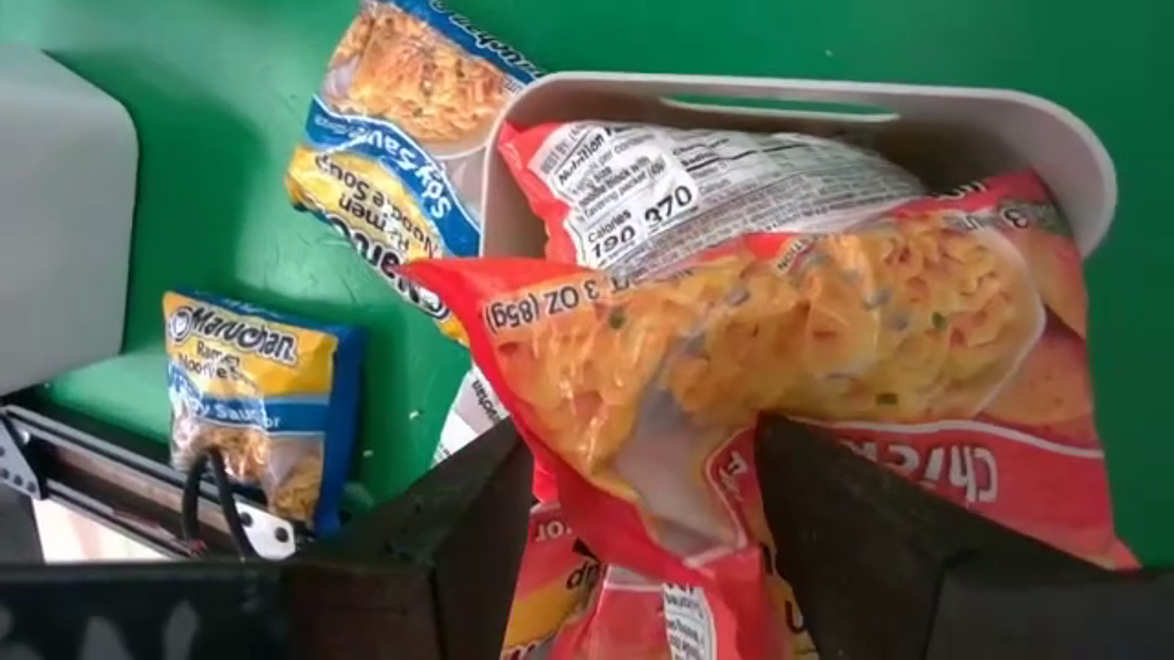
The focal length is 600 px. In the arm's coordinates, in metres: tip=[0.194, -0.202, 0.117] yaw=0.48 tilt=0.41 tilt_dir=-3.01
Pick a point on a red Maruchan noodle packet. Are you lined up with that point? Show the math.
Red Maruchan noodle packet: pixel (890, 329)
Spot straight below the gripper: (647, 439)
Error right in the image: about 0.039 m
Error up in the image: about 0.021 m
Image right, in the arm's axes = (cos(yaw), sin(yaw)) = (cos(0.48), sin(0.48)) = (0.887, 0.462)
Image up, in the arm's axes = (-sin(yaw), cos(yaw)) = (-0.462, 0.887)
Move = error right * image right + error up * image up = 0.039 * (0.887, 0.462) + 0.021 * (-0.462, 0.887) = (0.025, 0.037) m
Goal = tip + move = (0.194, -0.202) + (0.025, 0.037) = (0.219, -0.165) m
Length of the move = sqrt(0.025^2 + 0.037^2) = 0.045 m
Lined up (within 0.02 m)? 0.045 >= 0.02, so no
